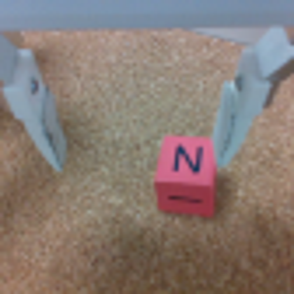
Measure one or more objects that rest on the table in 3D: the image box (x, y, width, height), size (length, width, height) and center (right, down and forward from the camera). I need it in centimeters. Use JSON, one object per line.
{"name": "red letter cube", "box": [154, 136, 63, 81], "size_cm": [3.7, 3.5, 3.3], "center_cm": [2.6, 1.9, 22.8]}

